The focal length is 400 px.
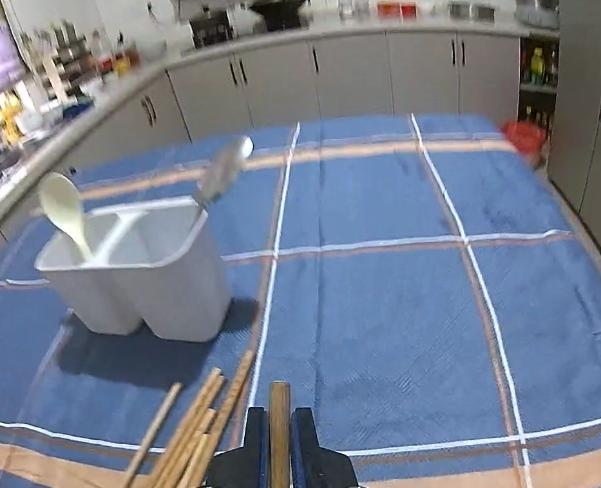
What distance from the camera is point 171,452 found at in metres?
0.23

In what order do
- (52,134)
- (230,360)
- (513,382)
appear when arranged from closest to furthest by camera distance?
(513,382) < (230,360) < (52,134)

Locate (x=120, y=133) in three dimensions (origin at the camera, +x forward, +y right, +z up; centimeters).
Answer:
(152.3, -74.8, 49.9)

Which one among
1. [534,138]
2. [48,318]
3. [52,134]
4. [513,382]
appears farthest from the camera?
[534,138]

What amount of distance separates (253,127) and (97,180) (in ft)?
5.65

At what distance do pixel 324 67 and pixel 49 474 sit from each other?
2159mm

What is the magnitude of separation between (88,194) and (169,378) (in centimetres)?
45.6

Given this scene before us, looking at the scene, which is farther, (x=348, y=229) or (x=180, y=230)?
(x=348, y=229)

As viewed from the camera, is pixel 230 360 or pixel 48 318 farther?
pixel 48 318

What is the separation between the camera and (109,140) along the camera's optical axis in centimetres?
144.4

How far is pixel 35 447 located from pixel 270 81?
83.94 inches

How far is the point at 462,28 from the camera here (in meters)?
1.80

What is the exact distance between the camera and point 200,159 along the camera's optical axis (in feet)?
2.02

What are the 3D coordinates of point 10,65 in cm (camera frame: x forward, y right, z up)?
(143.4, -138.1, 97.6)

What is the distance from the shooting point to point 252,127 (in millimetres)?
2274

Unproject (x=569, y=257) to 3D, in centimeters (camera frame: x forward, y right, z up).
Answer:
(32.4, 26.4, -0.1)

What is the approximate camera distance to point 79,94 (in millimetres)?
1755

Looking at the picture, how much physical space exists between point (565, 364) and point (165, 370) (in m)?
0.32

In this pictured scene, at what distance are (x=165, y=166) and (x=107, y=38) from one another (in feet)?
7.38

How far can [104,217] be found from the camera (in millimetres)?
329

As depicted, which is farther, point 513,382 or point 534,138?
point 534,138

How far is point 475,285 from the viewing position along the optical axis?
12.49 inches

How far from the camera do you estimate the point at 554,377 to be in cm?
23.4
